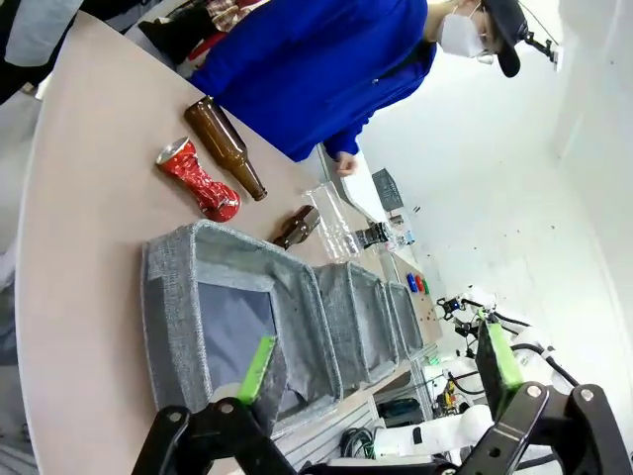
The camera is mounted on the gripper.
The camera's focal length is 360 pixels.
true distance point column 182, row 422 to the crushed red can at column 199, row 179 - 15.4in
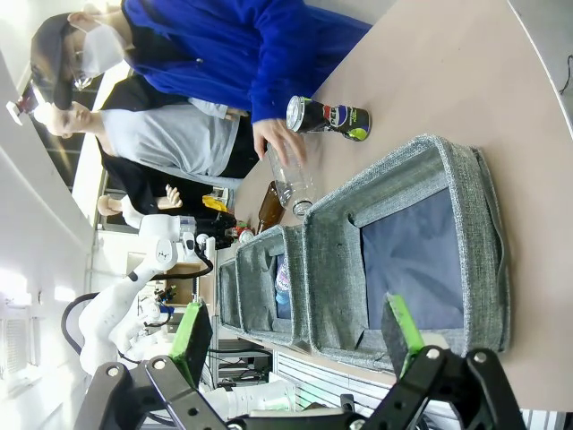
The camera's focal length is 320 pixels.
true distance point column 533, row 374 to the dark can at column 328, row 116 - 17.3in
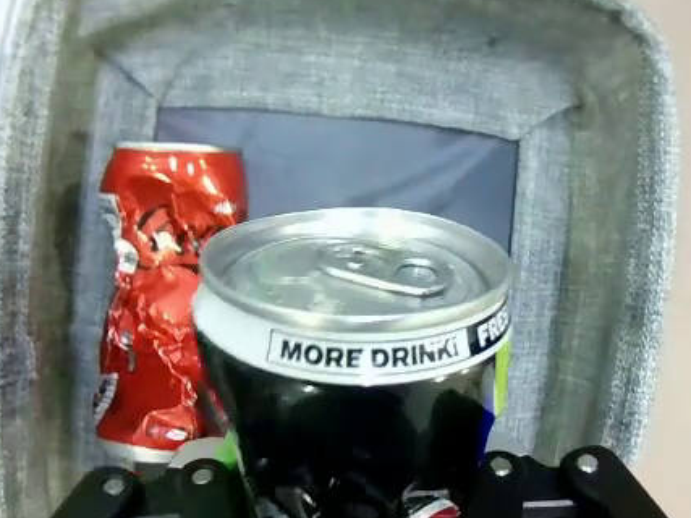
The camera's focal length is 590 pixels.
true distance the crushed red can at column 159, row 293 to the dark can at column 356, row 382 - 5.1in
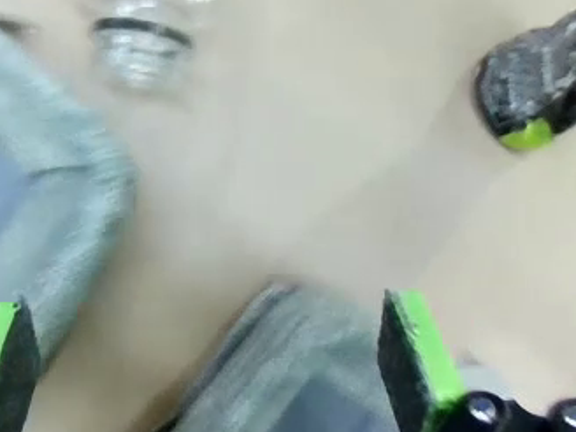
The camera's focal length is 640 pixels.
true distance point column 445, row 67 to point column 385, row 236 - 3.6in
